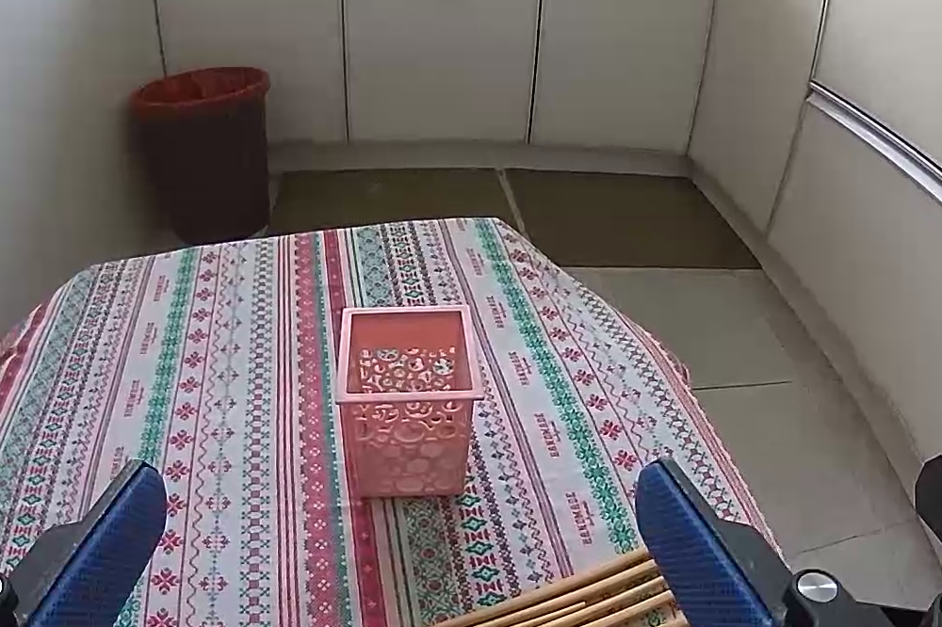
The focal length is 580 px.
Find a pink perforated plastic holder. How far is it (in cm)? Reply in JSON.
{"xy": [409, 410], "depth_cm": 31.5}
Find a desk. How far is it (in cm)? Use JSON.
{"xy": [235, 351], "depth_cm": 48.1}
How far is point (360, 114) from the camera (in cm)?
124.5
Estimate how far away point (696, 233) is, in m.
1.151
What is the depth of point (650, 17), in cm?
108.0
